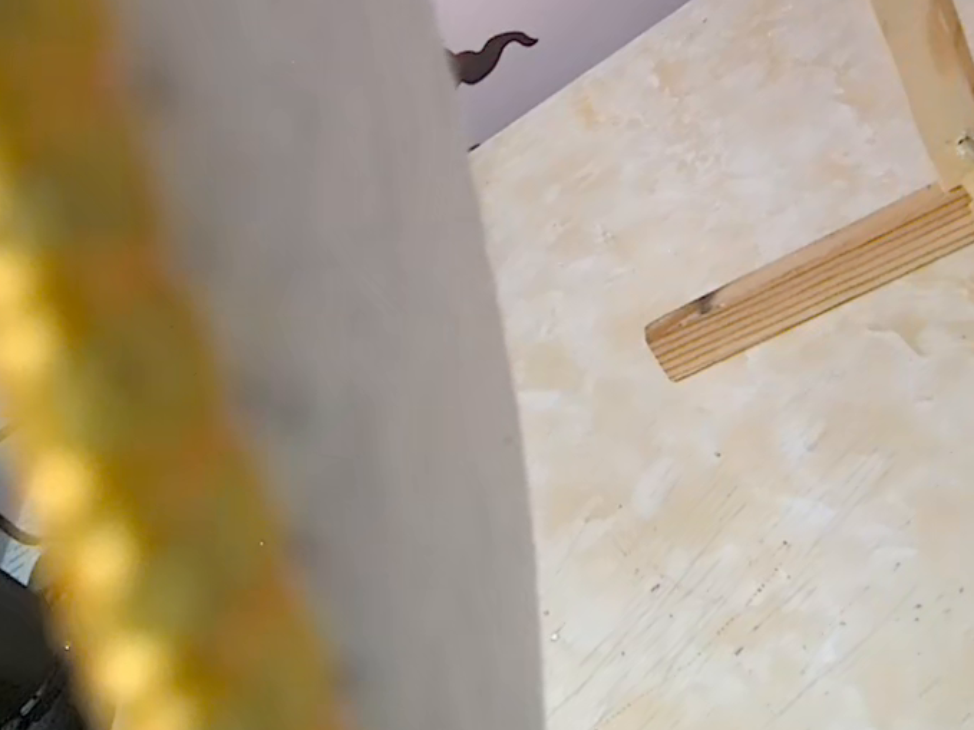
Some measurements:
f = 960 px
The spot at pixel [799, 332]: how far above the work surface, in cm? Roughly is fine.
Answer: 0 cm.
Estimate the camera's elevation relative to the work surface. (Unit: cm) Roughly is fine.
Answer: 27 cm.
